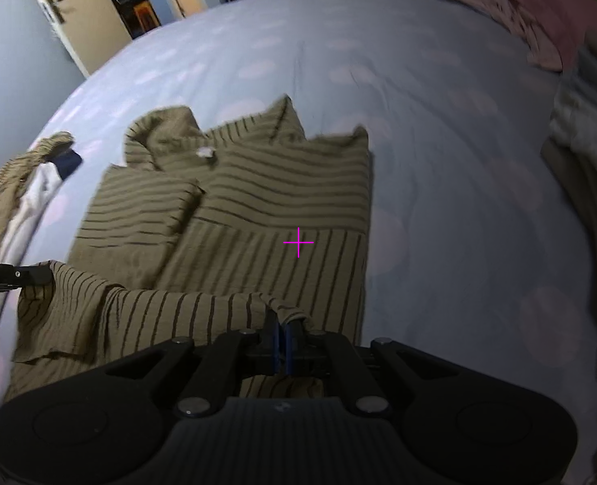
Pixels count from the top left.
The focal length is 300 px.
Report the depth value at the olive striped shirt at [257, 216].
284 millimetres
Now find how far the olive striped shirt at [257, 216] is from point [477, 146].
265 millimetres
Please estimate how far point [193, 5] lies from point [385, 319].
3817 millimetres
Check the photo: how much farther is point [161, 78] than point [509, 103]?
266 millimetres
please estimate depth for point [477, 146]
296 millimetres
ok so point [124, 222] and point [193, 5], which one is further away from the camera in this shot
point [193, 5]
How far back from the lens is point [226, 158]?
307 millimetres
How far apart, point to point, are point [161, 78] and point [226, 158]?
491 millimetres
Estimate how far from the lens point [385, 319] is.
222 millimetres
